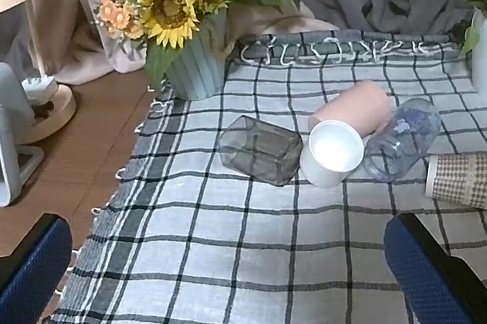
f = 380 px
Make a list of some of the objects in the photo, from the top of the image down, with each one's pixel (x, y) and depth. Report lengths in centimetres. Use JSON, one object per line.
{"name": "pink cup", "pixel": [365, 106], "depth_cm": 48.9}
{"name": "clear plastic bottle", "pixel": [412, 130], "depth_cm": 42.8}
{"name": "white cup", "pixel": [333, 149], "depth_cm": 42.4}
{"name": "transparent grey plastic box", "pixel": [267, 153], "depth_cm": 45.2}

